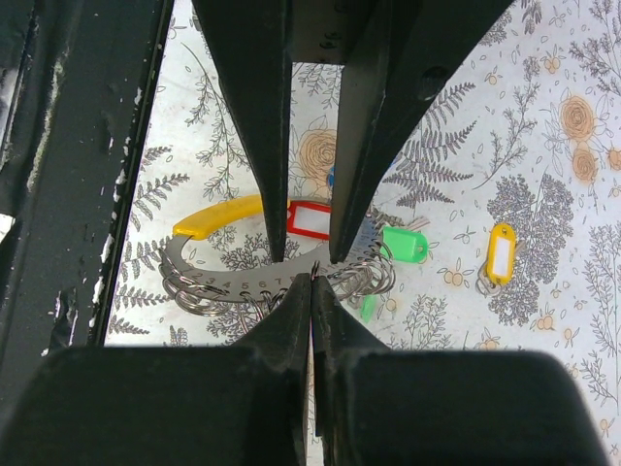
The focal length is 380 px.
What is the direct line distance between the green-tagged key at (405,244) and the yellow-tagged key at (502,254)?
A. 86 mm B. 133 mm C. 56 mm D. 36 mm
A. 86 mm
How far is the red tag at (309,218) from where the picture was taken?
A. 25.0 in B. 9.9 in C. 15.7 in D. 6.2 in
B. 9.9 in
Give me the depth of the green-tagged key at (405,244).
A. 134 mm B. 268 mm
B. 268 mm
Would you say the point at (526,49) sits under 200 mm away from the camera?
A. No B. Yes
A. No
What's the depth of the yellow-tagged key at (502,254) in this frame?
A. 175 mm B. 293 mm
B. 293 mm
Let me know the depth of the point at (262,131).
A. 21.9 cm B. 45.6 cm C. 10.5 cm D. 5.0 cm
C. 10.5 cm
